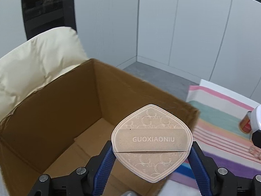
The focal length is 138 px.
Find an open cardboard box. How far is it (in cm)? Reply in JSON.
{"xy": [51, 114], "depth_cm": 25.6}
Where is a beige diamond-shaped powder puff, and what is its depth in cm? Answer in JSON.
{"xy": [151, 143], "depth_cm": 11.2}
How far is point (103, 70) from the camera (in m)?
0.302
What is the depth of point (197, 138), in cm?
38.0
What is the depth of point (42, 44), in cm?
32.7
